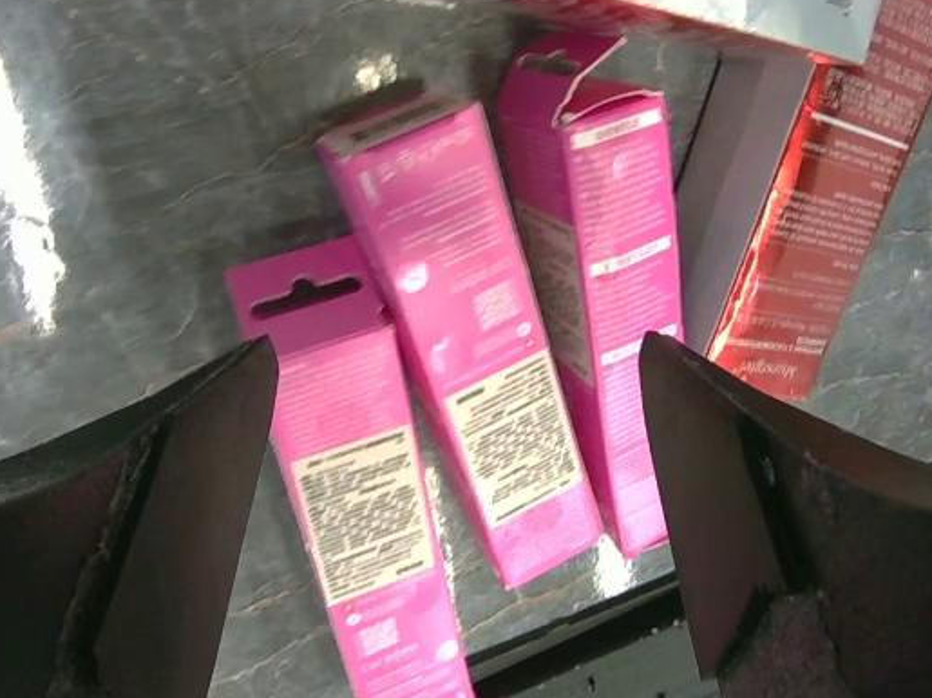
**Straight-line distance, gripper fingertips to the box at (x=411, y=165)? Measure in centimetres. Answer in JSON.**
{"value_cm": 5.1}

